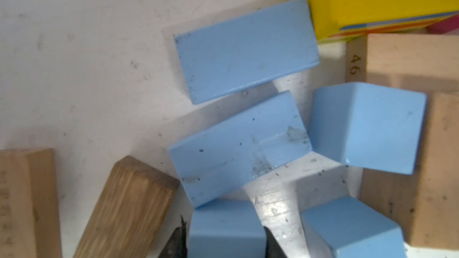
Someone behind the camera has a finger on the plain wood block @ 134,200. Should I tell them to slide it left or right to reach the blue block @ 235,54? right
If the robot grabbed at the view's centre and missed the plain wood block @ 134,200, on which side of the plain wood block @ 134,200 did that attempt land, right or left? right
